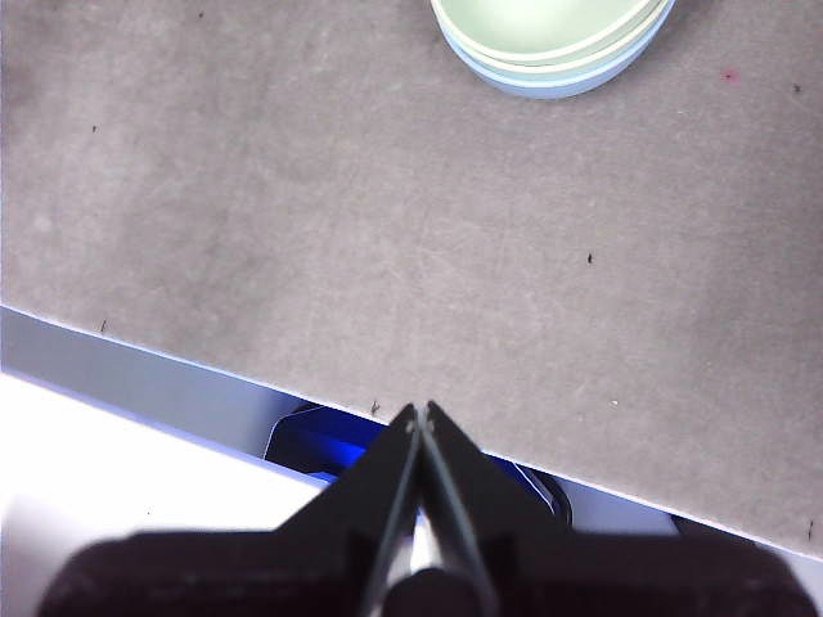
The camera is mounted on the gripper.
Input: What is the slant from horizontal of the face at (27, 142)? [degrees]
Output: 0
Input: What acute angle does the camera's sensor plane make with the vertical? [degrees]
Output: 73
